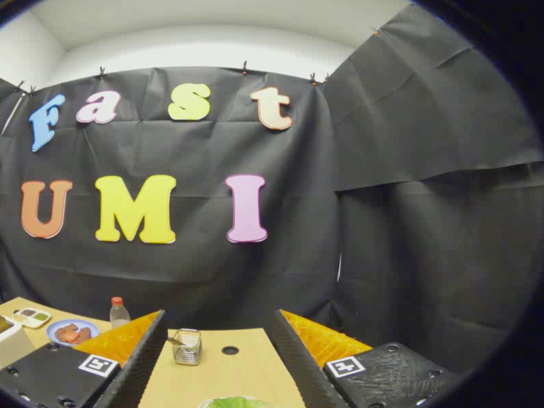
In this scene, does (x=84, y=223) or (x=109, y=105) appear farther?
(x=109, y=105)

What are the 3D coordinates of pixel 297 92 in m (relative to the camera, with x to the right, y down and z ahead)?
(0.168, -0.679, 1.025)

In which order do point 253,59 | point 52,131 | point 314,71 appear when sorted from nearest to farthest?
point 52,131 → point 253,59 → point 314,71

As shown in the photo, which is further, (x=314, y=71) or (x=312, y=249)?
(x=314, y=71)

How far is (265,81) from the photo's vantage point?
38.92 inches

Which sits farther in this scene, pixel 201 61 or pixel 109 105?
pixel 201 61

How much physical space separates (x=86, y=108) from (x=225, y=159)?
81.9 centimetres

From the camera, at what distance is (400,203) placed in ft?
2.153

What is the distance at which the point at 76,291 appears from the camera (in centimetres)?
60.1

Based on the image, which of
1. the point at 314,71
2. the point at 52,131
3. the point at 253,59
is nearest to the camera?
the point at 52,131

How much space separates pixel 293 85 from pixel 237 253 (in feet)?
3.351

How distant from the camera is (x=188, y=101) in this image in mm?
866

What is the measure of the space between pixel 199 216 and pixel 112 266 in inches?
18.09

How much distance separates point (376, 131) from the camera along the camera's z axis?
744 mm

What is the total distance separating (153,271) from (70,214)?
0.497 meters

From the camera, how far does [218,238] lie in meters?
0.849

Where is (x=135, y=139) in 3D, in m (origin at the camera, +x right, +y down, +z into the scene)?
(-0.575, -0.338, 0.787)

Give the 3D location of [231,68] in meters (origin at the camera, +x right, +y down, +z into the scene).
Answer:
(-0.165, -0.835, 0.940)

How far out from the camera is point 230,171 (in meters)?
0.899

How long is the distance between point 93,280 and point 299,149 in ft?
3.744

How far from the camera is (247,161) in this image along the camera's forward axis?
0.922 metres

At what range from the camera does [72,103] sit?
670mm

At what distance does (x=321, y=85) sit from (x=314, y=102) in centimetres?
19.4
